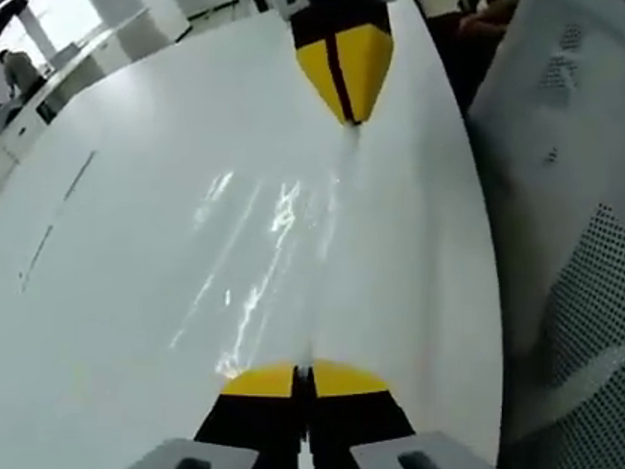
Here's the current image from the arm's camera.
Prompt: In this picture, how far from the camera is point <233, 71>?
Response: about 456 mm

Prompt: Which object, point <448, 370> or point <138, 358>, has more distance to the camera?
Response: point <138, 358>

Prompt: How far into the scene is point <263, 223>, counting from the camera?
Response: about 263 mm

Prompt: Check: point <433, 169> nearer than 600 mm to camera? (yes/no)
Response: yes

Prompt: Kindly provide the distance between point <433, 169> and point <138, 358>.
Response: about 288 mm

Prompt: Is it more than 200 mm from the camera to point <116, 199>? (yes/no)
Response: yes

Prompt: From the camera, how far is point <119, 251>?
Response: about 298 mm

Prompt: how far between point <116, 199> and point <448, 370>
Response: about 404 mm

